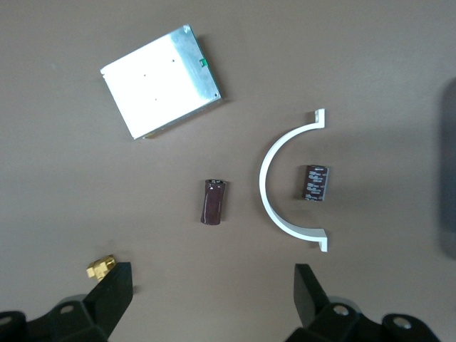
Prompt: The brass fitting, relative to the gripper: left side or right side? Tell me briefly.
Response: Should be left.

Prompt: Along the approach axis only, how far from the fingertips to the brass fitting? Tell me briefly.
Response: Close to 25.0 cm.

